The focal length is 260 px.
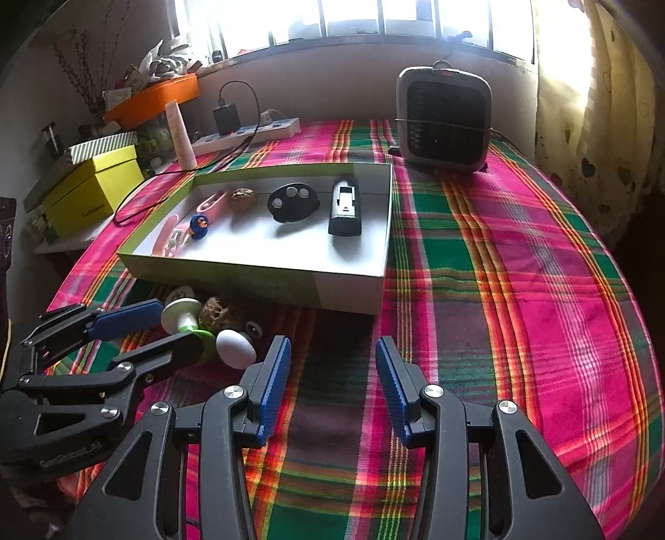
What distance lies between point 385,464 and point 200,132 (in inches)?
32.09

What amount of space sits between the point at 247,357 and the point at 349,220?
0.124 m

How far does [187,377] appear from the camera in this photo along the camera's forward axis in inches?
5.38

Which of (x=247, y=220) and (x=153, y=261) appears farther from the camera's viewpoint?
(x=247, y=220)

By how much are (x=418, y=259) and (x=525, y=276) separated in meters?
0.092

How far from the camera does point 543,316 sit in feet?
0.439

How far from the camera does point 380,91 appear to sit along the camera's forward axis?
1.572 feet

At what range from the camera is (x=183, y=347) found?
112 mm

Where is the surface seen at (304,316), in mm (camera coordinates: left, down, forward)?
(16, 24, 161)

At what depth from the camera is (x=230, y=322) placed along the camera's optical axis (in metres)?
0.138

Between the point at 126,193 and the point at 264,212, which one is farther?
the point at 126,193

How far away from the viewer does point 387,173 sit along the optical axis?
22.6cm

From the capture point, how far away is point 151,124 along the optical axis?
1.421 feet

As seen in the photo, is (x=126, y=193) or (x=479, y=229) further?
(x=126, y=193)

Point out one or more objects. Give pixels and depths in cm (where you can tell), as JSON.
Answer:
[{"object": "toy", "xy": [195, 322], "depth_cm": 14.1}, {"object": "yellow box", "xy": [91, 187]}]

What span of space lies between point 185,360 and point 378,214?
0.618 feet

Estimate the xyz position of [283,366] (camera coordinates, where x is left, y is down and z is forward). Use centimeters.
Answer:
(2.0, 3.6, 10.1)

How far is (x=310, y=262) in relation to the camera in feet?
0.625
